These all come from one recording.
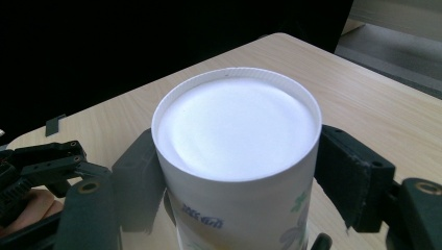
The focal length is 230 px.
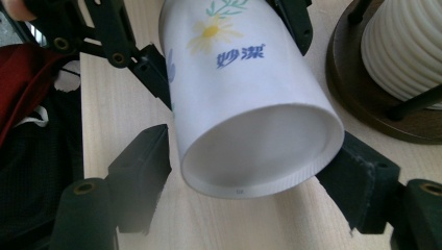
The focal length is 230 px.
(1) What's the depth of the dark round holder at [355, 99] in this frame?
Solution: 13.0 centimetres
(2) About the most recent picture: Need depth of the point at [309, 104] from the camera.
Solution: 5.1 centimetres
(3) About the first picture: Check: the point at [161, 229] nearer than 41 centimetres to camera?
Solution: yes
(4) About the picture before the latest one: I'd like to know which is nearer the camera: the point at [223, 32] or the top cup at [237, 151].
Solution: the top cup at [237, 151]
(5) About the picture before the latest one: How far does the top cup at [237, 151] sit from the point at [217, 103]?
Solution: 2.3 centimetres
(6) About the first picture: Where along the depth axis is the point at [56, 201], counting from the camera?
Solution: 23.1 centimetres
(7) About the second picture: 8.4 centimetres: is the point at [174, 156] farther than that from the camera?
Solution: yes
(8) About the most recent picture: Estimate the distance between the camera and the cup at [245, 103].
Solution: 5.0 centimetres
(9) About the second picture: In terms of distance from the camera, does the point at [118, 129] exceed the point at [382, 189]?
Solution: yes
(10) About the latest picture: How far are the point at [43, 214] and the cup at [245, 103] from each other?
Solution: 24.2 centimetres
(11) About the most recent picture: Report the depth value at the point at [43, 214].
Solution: 20.4 centimetres
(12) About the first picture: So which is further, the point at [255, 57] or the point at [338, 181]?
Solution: the point at [255, 57]
